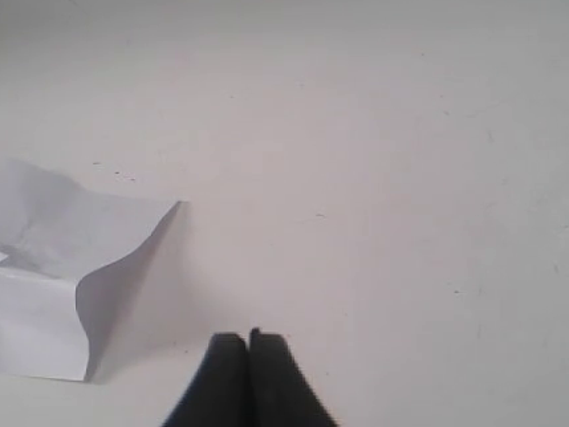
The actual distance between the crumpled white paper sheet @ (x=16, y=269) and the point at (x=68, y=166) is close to 11 centimetres.
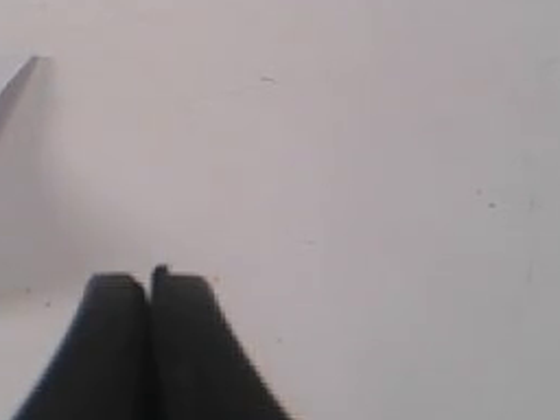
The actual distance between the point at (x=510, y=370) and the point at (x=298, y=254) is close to 6 centimetres.
